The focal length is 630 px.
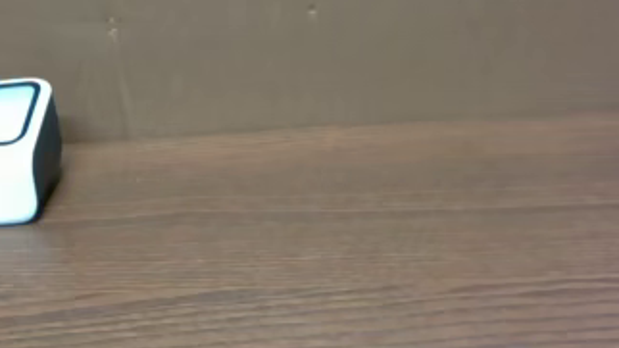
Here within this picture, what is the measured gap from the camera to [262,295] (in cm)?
39.9

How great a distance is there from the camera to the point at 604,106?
0.631 metres

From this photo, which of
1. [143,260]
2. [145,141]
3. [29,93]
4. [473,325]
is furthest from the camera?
[145,141]

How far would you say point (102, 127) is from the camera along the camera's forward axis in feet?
2.048

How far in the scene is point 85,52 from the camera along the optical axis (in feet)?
1.929

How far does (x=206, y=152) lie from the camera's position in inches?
23.16

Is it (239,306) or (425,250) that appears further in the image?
(425,250)

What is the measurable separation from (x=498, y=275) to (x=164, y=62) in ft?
1.174

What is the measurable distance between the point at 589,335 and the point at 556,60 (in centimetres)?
31.6

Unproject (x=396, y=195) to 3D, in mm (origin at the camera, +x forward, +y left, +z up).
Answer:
(505, -65, -16)

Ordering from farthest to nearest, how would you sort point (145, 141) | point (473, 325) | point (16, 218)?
point (145, 141) > point (16, 218) > point (473, 325)

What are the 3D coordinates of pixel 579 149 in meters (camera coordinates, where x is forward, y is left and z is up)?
(0.565, -0.219, 0.021)

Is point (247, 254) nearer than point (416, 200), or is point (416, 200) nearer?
point (247, 254)

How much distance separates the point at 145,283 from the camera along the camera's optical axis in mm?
411

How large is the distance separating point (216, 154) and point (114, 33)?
0.509 ft

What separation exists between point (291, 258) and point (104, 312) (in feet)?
0.426

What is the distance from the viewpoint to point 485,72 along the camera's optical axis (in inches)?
24.08

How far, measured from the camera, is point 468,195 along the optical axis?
1.646 ft

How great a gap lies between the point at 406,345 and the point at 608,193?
0.228 metres

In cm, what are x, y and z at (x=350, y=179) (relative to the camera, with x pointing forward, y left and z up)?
(53.0, -3.1, -0.5)

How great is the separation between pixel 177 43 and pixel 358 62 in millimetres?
173

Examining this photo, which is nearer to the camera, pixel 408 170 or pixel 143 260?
pixel 143 260

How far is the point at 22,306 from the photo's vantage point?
38.9 cm
